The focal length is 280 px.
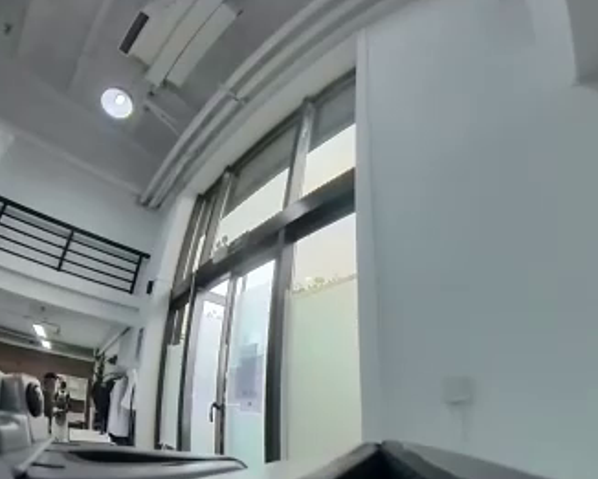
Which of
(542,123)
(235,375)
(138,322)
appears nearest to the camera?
(542,123)

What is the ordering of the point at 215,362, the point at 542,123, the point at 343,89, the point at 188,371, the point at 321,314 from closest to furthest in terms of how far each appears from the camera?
the point at 542,123, the point at 321,314, the point at 215,362, the point at 188,371, the point at 343,89

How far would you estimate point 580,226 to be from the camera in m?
0.574

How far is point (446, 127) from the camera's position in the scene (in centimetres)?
117.4

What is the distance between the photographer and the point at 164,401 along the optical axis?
3147mm

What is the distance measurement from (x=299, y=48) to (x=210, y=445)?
4.100 metres

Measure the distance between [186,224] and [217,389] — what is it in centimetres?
303.3

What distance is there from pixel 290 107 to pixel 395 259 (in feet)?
9.958

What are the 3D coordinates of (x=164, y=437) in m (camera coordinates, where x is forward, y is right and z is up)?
(2.862, -1.797, -2.245)

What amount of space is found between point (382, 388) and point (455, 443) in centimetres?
32.2

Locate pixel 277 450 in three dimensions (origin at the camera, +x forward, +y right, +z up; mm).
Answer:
(1457, -208, -1280)

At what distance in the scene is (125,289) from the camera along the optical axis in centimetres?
461.6

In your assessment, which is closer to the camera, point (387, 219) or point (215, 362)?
point (387, 219)

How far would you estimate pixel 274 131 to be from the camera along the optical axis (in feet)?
12.313

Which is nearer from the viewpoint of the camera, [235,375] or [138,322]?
[235,375]

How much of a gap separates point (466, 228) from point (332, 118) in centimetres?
231.3

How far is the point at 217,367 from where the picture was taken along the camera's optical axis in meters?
2.246

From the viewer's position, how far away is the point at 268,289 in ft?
7.231

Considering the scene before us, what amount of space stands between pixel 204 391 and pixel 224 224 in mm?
1957

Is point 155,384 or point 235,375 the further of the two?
point 155,384

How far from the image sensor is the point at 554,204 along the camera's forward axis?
26.17 inches

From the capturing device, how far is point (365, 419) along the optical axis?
2.724ft

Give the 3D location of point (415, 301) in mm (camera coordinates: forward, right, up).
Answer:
(906, 408, -216)
